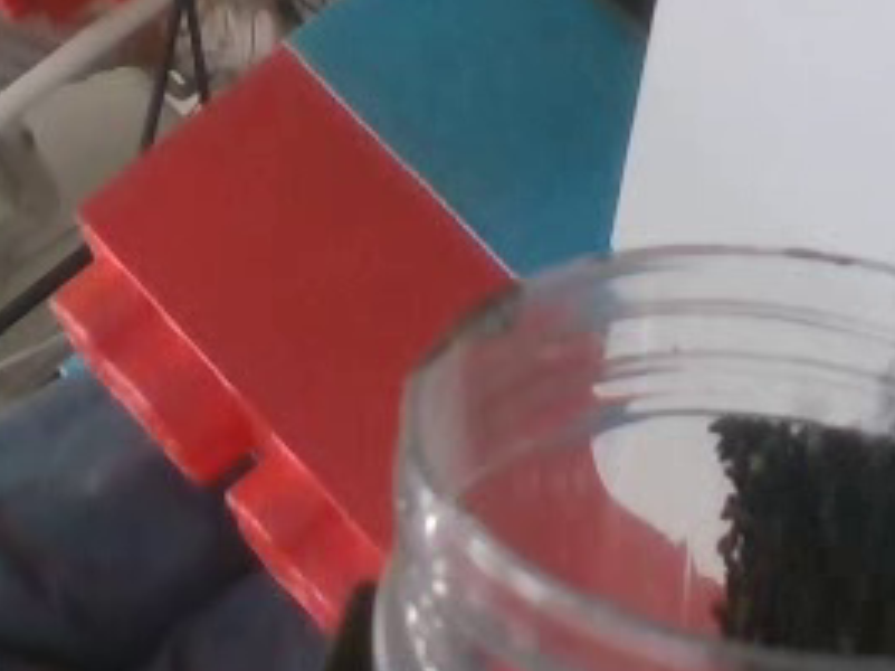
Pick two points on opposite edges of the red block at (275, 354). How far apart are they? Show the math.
Actual span ≈ 18.7 cm
Edge pixels: (170, 451), (439, 203)
Apparent span = √((439 - 170)² + (451 - 203)²) = 366 px
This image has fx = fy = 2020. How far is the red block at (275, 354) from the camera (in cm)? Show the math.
Distance from the camera = focal length · actual span / apparent span = 2020 · 18.7 / 366 = 103.2 cm
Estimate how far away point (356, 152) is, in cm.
105.1
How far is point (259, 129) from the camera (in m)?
1.059
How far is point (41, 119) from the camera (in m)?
2.796
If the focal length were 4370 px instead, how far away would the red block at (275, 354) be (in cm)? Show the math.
Distance from the camera = focal length · actual span / apparent span = 4370 · 18.7 / 366 = 223.3 cm
